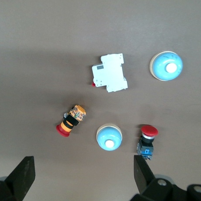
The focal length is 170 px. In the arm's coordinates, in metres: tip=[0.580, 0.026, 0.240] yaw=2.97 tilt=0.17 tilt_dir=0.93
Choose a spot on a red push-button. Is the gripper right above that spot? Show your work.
Red push-button: at (147, 141)
Going straight down, the gripper lands at: (97, 95)
Gap right in the picture ≈ 0.117 m
Gap up in the picture ≈ -0.102 m
Picture right, in the arm's axes = (cos(yaw), sin(yaw)) = (cos(2.97), sin(2.97)) = (-0.985, 0.171)
Picture up, in the arm's axes = (-sin(yaw), cos(yaw)) = (-0.171, -0.985)
Move = gap right * picture right + gap up * picture up = 0.117 * (-0.985, 0.171) + (-0.102) * (-0.171, -0.985) = (-0.098, 0.120) m
Target = tip + move = (0.580, 0.026) + (-0.098, 0.120) = (0.482, 0.146) m
Distance to move = sqrt((-0.098)^2 + 0.120^2) = 0.155 m
Lined up (within 0.02 m)? 0.155 >= 0.02, so no
